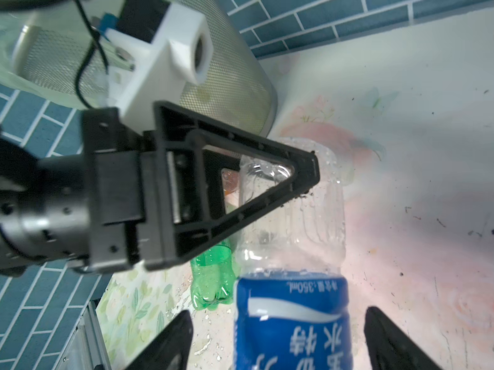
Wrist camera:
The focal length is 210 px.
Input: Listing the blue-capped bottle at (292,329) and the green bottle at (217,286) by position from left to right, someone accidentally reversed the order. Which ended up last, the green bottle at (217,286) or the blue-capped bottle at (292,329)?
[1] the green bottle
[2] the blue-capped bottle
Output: 1
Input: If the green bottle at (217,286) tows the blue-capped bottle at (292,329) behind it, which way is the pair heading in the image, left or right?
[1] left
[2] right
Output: 1
